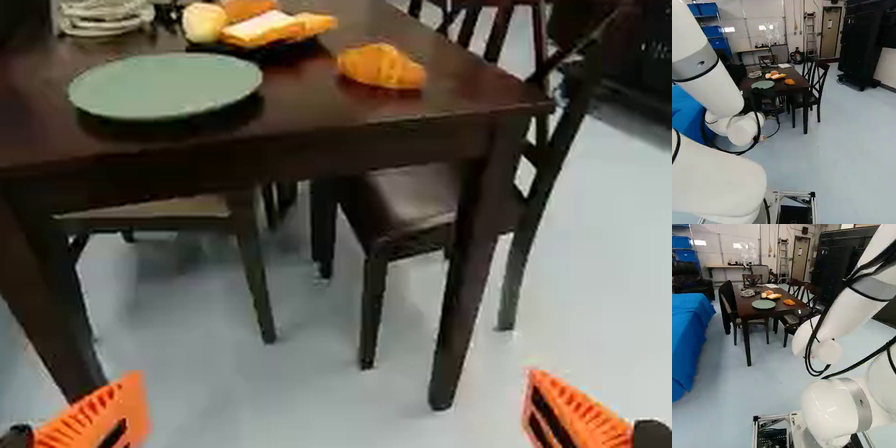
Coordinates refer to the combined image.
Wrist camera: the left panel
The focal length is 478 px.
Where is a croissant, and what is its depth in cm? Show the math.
Pixel: (383, 64)
Edges: (336, 59), (425, 72)
Apparent size = √((425 − 336)² + (72 − 59)²) = 90 px
True size ≈ 13.2 cm
Depth = focal length × true size / apparent size = 478 × 13.2 / 90 = 70.1 cm
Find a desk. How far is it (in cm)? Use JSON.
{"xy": [296, 104], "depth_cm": 63.2}
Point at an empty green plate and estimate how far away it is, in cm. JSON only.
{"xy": [164, 88], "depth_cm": 65.3}
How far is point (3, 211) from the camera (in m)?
0.532
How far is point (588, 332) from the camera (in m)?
1.265
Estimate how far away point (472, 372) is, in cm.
115.8
